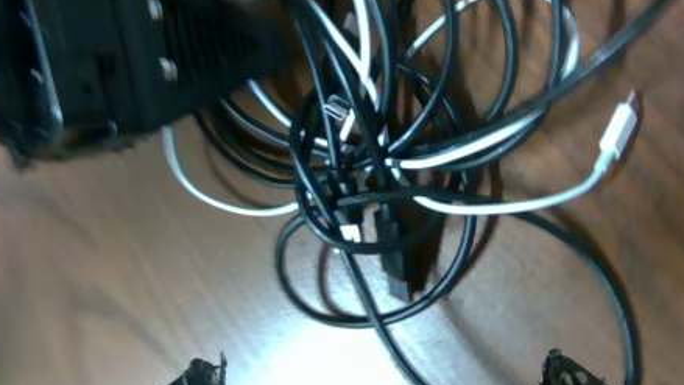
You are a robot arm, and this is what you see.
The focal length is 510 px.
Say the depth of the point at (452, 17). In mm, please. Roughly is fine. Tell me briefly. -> Close to 199mm.
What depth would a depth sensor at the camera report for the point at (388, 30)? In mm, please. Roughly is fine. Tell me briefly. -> Close to 197mm.
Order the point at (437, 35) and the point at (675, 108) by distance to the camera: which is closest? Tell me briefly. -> The point at (675, 108), I think.
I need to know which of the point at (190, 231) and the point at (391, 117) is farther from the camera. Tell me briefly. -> the point at (190, 231)
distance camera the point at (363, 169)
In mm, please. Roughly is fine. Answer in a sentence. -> The point at (363, 169) sits about 196mm away.
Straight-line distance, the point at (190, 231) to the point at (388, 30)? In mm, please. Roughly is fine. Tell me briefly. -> About 139mm.
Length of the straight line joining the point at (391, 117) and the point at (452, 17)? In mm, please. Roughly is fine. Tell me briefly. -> Around 46mm.
